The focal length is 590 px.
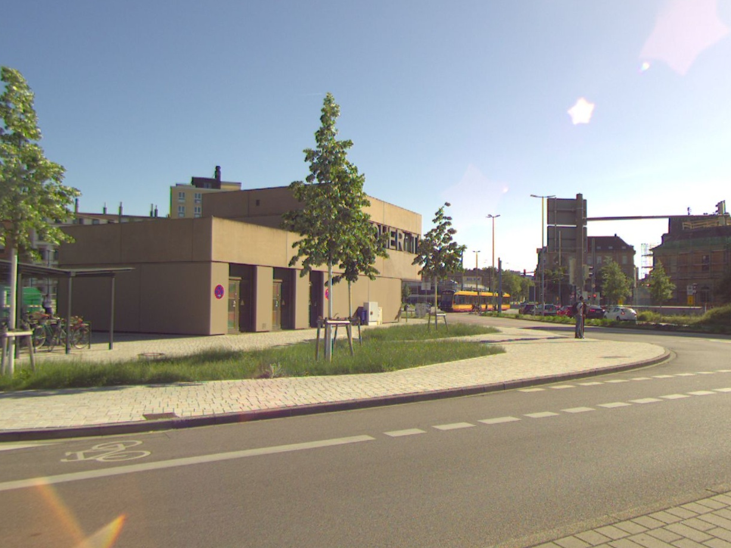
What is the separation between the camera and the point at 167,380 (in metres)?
10.6

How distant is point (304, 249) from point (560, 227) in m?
16.0

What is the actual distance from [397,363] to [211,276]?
12830 millimetres

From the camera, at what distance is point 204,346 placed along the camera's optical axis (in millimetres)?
17860

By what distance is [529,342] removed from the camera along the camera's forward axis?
63.1 feet

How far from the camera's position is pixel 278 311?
2820 cm

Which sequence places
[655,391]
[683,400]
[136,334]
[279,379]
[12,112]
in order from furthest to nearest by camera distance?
1. [136,334]
2. [12,112]
3. [279,379]
4. [655,391]
5. [683,400]

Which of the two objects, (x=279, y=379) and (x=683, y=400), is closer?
(x=683, y=400)

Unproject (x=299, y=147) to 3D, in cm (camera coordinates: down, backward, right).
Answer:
(-286, -1395, -154)

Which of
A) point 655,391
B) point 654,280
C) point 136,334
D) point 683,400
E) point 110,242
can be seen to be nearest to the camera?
point 683,400

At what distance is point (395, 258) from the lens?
3932 centimetres

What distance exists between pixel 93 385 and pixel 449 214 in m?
19.4

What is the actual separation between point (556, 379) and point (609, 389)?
57.1 inches

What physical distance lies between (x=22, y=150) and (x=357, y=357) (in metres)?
7.46

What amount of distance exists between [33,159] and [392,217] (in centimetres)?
2875

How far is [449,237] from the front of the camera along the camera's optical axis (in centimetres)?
2610

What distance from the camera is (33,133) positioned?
12015 mm

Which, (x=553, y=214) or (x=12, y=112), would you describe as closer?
(x=12, y=112)

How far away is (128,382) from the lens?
10.5 m

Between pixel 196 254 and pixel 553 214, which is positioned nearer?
pixel 196 254

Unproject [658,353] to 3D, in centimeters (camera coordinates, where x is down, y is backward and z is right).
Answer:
(205, -1535, 788)

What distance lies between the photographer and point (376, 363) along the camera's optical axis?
1238 centimetres

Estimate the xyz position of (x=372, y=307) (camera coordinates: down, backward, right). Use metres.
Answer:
(1.94, -35.14, 0.45)
